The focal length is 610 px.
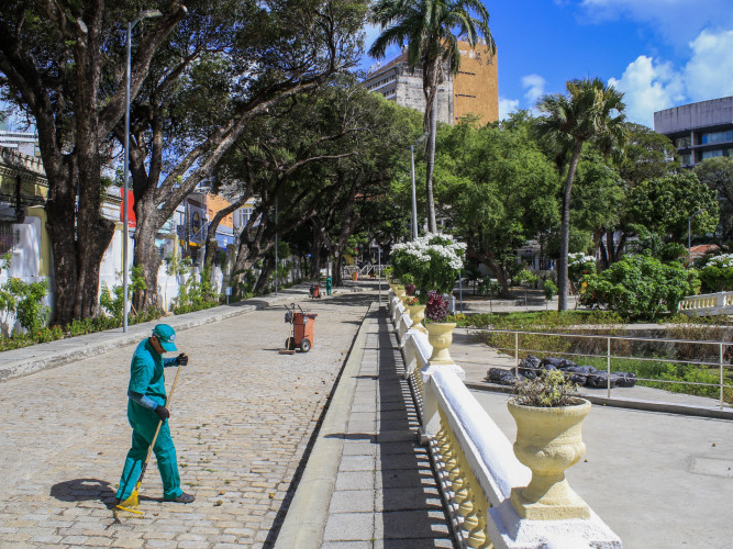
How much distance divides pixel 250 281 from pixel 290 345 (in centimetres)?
2455

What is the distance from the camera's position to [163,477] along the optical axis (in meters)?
5.24

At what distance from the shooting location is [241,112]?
2596 cm

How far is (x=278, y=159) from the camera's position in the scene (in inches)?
1360

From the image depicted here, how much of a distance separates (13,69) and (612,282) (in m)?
21.1

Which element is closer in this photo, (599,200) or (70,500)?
(70,500)

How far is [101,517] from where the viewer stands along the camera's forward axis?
197 inches

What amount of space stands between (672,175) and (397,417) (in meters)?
46.9

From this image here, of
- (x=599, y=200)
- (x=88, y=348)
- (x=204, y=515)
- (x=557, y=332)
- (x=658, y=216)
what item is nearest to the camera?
(x=204, y=515)

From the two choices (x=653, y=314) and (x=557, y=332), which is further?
(x=653, y=314)

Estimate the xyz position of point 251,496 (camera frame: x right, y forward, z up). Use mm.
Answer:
(-1056, 5550, -2037)

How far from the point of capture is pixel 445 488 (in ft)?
15.9

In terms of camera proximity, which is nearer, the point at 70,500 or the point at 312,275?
the point at 70,500

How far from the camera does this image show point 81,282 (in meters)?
17.9

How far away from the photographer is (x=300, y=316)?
1475cm

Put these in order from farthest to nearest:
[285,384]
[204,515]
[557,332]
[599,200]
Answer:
1. [599,200]
2. [557,332]
3. [285,384]
4. [204,515]

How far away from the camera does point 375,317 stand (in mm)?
23545

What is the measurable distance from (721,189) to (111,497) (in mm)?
75105

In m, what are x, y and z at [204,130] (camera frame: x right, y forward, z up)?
(-7.76, 29.13, 6.94)

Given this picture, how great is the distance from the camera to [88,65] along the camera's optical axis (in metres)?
17.3

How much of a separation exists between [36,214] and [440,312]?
11.9 m

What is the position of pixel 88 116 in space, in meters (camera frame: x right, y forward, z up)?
(-8.03, 17.54, 4.55)

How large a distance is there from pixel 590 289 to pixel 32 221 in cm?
1933
